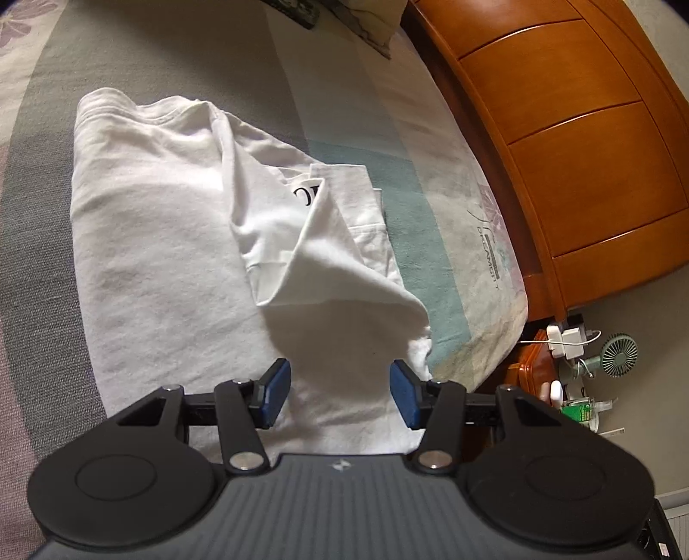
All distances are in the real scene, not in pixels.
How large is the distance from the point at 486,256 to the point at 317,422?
1.275ft

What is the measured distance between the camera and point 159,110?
0.162 metres

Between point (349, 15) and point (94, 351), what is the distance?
58.9 centimetres

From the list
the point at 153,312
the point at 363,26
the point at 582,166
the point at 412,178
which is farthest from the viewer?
the point at 582,166

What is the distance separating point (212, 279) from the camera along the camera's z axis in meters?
0.167

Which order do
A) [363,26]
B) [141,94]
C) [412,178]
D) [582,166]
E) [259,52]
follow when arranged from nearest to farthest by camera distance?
[141,94], [259,52], [412,178], [363,26], [582,166]

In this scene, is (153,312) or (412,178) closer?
(153,312)

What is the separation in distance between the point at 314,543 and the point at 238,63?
331 millimetres

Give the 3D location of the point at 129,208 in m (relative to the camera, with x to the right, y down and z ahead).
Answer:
(-0.112, -0.043, 0.139)

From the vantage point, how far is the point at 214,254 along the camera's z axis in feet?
0.561

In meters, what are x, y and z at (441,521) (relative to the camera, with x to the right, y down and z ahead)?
(0.018, 0.041, 0.044)

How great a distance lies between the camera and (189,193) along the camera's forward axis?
16.7 cm

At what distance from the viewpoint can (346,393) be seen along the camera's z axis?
0.710 ft

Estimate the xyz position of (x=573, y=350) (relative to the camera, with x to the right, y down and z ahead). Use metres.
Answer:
(0.501, 0.128, 0.547)

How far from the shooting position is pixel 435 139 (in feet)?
1.549

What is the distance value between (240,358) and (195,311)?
3.5cm

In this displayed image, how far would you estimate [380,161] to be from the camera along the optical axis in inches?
13.16

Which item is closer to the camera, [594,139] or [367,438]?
[367,438]

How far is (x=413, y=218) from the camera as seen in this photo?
0.344m

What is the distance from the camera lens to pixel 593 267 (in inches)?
19.76

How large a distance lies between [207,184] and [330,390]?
0.155m

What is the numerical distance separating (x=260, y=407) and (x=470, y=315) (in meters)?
0.340

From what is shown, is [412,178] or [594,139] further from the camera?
[594,139]
